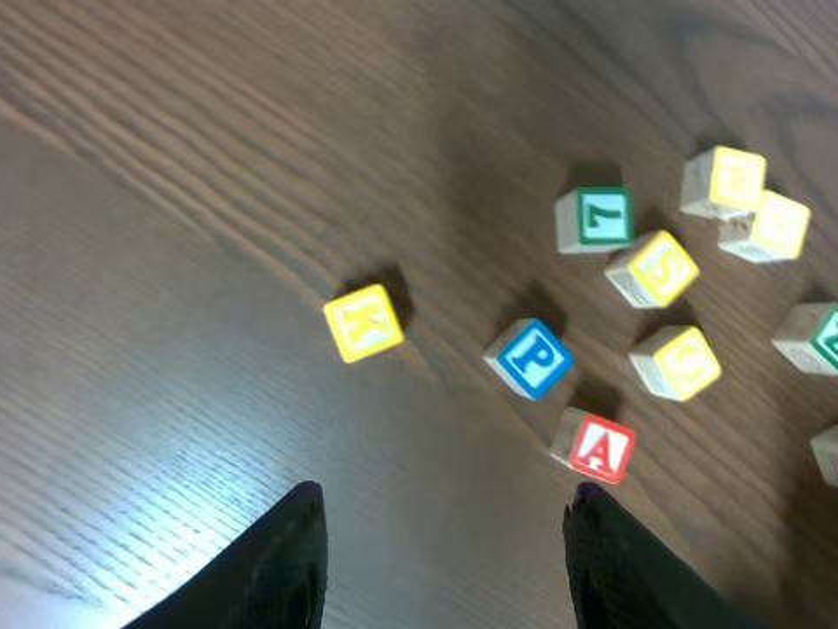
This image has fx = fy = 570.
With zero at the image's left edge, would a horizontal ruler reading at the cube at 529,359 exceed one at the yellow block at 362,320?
yes
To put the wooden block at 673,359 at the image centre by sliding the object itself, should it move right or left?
left
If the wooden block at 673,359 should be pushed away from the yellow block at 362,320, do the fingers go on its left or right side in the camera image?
left
